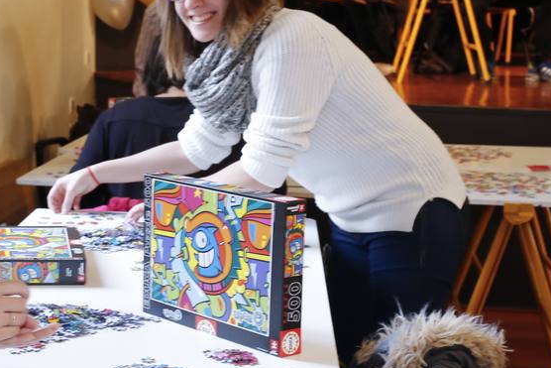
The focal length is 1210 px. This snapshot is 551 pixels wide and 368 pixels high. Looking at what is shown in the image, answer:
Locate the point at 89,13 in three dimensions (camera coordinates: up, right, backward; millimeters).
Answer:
(855, -933, -5991)

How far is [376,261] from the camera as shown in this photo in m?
2.41

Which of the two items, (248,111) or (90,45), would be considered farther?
(90,45)

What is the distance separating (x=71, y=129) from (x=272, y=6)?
3.39m

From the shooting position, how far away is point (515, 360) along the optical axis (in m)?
4.22

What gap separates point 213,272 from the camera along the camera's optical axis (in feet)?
5.66

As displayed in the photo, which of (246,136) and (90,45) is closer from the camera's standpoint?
(246,136)

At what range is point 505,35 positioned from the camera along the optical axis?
346 inches

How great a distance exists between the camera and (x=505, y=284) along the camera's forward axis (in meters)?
4.84

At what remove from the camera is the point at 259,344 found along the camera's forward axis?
5.50ft

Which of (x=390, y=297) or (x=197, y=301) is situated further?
(x=390, y=297)

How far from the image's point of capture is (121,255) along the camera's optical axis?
219cm

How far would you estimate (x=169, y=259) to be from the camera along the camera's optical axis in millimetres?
1795

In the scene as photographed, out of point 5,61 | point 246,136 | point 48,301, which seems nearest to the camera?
point 48,301

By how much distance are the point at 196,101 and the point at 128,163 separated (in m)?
0.21

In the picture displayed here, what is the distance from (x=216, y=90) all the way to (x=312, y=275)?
0.47 meters

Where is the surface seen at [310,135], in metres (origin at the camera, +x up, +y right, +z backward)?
(0.09, 0.07, -2.34)

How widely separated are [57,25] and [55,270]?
3.56 metres

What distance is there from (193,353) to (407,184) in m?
0.82

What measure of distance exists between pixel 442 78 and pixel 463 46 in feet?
2.30

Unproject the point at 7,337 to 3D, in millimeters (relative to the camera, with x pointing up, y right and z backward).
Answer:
(-197, -345, -1550)

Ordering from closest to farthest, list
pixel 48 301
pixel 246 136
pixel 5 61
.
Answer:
pixel 48 301 → pixel 246 136 → pixel 5 61

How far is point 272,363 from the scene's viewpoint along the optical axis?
5.36 ft
